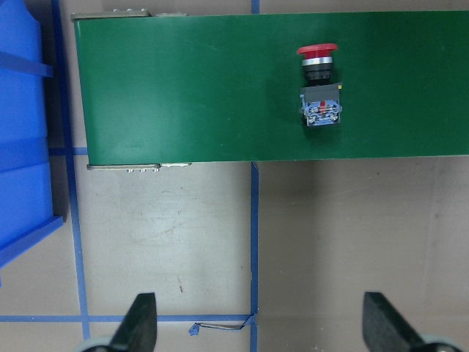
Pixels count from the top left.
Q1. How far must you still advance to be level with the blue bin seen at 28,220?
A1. around 22.7 cm

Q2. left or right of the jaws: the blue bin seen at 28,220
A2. left

